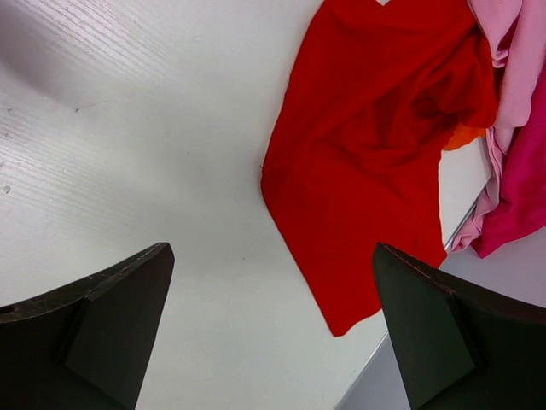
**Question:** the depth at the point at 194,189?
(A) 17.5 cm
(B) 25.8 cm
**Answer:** B

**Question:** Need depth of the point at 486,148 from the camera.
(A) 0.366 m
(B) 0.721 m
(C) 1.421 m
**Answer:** A

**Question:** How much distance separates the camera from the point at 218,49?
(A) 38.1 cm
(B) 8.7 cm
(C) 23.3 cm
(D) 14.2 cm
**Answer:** C

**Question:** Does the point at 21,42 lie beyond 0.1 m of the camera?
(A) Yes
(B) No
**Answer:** A

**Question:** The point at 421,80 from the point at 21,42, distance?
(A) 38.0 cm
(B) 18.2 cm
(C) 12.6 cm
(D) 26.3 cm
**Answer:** D

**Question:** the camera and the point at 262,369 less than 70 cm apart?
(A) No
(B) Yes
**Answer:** B

